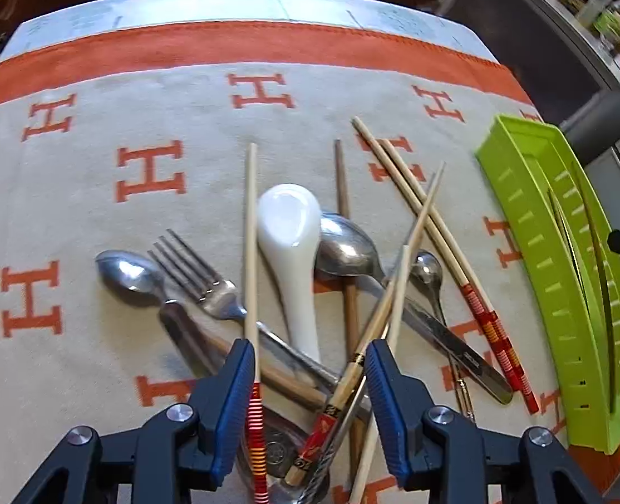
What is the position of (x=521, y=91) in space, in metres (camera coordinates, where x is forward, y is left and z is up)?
(0.380, -0.300, 0.231)

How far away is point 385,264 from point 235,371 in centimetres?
14.4

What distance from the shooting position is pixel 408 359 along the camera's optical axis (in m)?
0.194

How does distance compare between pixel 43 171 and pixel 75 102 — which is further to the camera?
pixel 75 102

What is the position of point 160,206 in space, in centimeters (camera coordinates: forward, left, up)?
(19.3, 9.1, 2.8)

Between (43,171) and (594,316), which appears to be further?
(594,316)

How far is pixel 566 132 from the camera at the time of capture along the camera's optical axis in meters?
0.572

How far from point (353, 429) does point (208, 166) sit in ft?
0.596

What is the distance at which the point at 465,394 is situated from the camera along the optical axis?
18.8 cm

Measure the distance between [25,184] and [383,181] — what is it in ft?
0.855

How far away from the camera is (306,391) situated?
0.547 ft

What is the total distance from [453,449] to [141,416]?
153 mm

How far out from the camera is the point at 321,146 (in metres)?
0.239

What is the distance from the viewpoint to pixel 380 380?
3.56 inches

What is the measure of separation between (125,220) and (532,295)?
12.00 inches

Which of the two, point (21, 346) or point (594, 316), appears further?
point (594, 316)

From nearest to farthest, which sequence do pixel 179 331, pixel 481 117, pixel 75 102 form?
pixel 179 331, pixel 75 102, pixel 481 117

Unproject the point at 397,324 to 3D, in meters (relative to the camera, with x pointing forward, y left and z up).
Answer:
(0.183, -0.049, -0.040)

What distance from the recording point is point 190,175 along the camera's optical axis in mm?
206

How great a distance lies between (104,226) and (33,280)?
58 mm

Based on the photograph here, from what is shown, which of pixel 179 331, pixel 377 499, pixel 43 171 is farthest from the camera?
pixel 43 171

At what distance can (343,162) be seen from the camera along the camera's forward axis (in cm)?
23.7

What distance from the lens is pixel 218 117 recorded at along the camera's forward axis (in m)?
0.229
